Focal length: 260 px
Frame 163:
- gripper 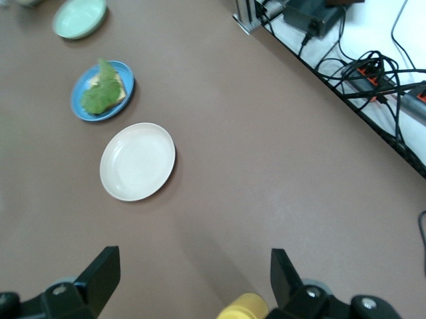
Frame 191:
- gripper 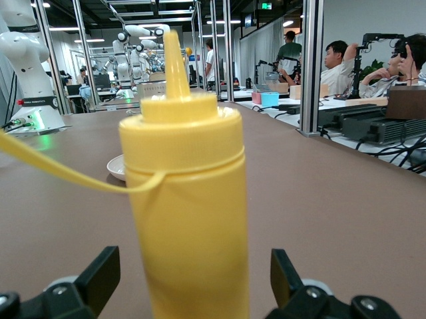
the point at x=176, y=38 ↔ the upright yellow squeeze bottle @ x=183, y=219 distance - 84 millimetres
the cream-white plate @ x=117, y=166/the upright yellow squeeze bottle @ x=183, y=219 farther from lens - the cream-white plate
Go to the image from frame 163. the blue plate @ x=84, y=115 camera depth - 715 millimetres
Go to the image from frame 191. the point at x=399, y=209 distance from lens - 341 millimetres
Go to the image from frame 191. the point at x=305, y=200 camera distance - 382 millimetres
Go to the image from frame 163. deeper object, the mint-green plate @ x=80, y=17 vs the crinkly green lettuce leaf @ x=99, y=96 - the mint-green plate
